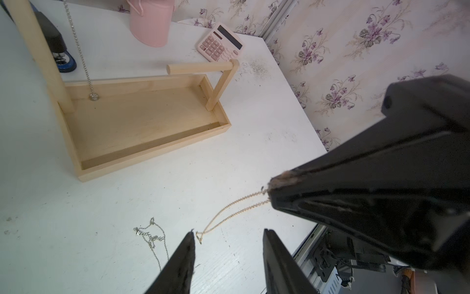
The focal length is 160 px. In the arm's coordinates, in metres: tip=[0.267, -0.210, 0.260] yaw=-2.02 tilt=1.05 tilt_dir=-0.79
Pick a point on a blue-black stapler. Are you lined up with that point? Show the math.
Blue-black stapler: at (58, 48)
Where the gripper would land if it went straight down: (160, 240)
Gap right in the picture ≈ -0.222 m
Gap up in the picture ≈ 0.268 m
Picture right, in the arm's axes = (cos(yaw), sin(yaw)) = (cos(-2.02), sin(-2.02)) = (-0.434, -0.901)
Picture up, in the arm's axes = (-sin(yaw), cos(yaw)) = (0.901, -0.434)
Move = gap right · picture right + gap up · picture up = -0.222 · (-0.434, -0.901) + 0.268 · (0.901, -0.434) = (0.338, 0.084) m
New position = tip + move = (0.267, -0.210) + (0.338, 0.084) = (0.605, -0.126) m
Distance to move = √(0.338² + 0.084²) = 0.348 m
Lined up (within 0.02 m)? 0.348 ≥ 0.02, so no
